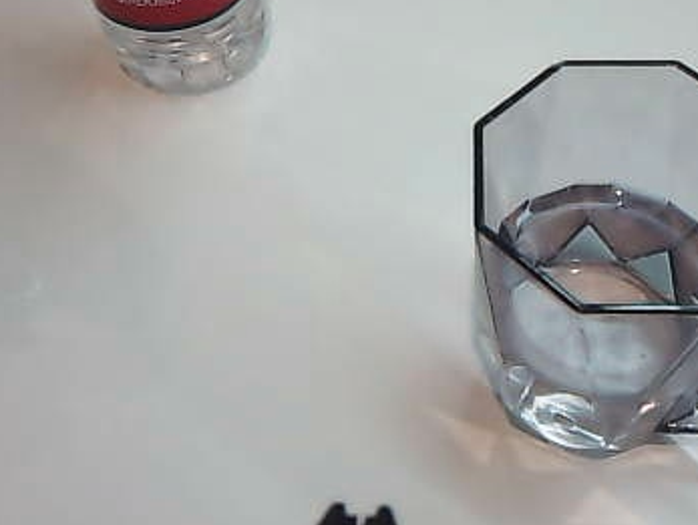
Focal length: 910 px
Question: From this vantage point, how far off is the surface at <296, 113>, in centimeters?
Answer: 36.7

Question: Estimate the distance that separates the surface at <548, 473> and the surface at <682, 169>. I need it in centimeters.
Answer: 10.1

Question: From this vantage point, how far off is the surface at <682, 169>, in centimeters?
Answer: 25.0

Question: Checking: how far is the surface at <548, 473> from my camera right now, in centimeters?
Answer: 28.1

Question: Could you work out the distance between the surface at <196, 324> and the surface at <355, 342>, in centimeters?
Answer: 5.4

